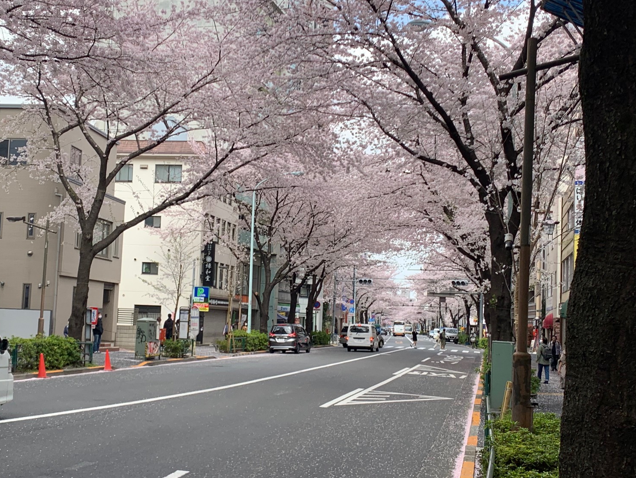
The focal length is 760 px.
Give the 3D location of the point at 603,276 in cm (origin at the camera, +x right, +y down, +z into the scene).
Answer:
(121, 16, 327)

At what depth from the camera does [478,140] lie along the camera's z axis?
21.0m

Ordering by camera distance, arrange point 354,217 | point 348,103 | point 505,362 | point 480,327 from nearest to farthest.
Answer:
1. point 505,362
2. point 348,103
3. point 354,217
4. point 480,327

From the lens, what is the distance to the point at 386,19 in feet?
53.0

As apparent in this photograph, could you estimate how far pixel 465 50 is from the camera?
1848cm

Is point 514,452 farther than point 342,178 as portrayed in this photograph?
No

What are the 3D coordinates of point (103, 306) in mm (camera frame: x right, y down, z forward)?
(-12441, 3930, 43396)

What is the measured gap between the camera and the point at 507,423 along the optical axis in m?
8.75

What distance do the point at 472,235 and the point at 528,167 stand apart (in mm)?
23440

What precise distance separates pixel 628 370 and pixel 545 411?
46.9 ft

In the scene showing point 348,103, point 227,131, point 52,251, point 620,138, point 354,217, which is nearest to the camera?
point 620,138

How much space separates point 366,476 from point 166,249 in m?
48.1

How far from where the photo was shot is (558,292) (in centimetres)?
5648

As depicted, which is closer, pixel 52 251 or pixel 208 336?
pixel 52 251

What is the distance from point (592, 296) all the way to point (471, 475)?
262 inches

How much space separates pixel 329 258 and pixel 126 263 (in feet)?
53.9

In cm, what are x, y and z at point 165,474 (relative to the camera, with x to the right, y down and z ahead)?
(-176, 272, 864)

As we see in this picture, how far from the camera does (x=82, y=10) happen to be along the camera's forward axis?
50.3 feet

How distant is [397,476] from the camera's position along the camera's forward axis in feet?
30.5

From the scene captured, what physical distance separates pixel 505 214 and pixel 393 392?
19.2 feet

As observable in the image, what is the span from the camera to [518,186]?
17.8m

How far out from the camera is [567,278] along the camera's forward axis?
167 feet

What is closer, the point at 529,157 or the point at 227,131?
the point at 529,157
